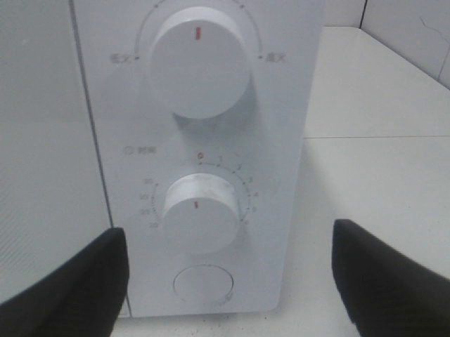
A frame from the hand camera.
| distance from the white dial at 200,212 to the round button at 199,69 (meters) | 0.065 |
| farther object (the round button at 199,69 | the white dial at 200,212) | white dial |
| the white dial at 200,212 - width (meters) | 0.034 |
